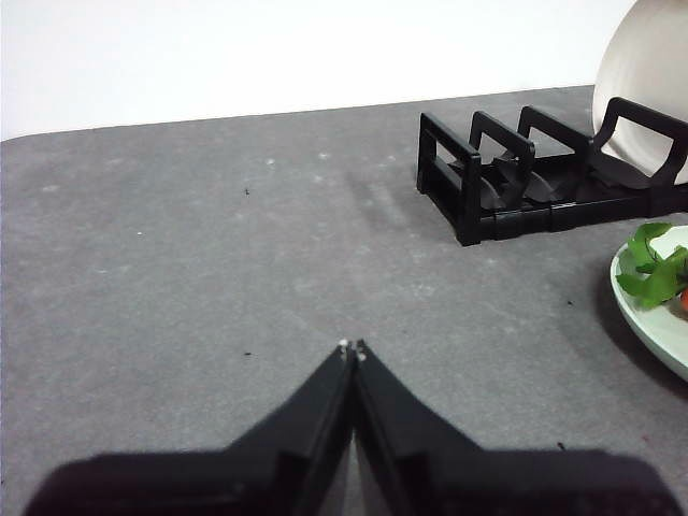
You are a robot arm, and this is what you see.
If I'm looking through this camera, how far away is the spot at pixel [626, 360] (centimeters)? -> Around 29.2 cm
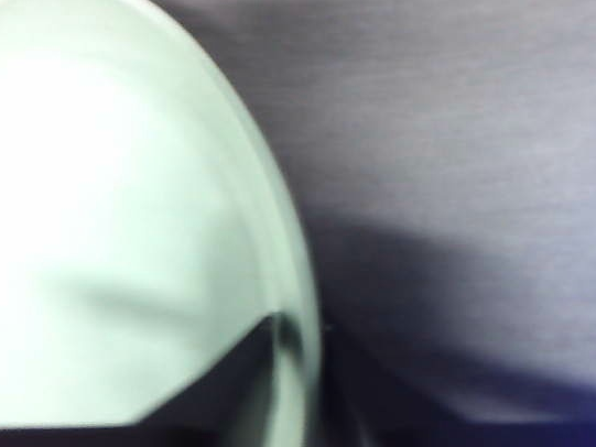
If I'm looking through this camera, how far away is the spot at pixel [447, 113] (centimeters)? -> Around 12.3 cm
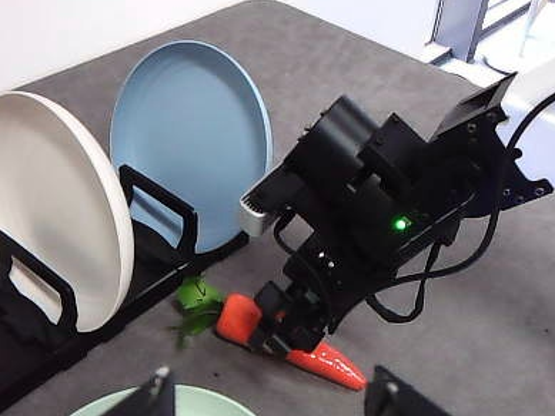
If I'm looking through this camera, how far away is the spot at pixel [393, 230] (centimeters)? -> Around 42.0 cm
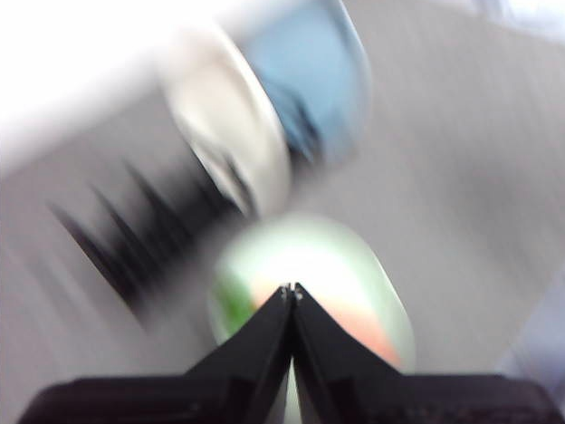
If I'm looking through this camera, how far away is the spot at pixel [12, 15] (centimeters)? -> Around 62.3 cm
